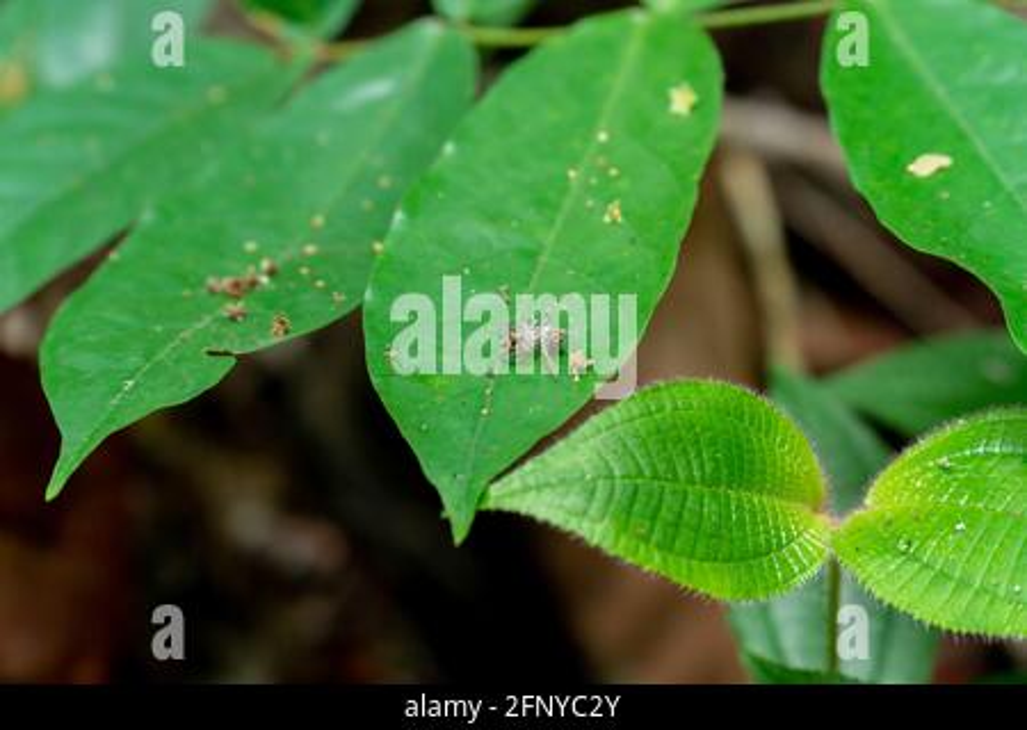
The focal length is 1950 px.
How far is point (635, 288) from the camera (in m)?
0.31
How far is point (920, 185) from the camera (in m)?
0.32
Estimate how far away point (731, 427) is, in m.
0.30
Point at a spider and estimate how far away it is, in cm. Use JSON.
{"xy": [535, 343], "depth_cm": 29.7}
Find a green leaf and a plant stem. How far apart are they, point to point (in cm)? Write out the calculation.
Green leaf: at (544, 226), depth ≈ 32.1 cm
Plant stem: at (834, 612), depth ≈ 31.8 cm
Gap across the image ≈ 7.9 cm
Depth gap = 32.1 - 31.8 = 0.3 cm
Distance = √(gap across the image² + depth gap²) = √(7.9² + 0.3²) = 7.9 cm
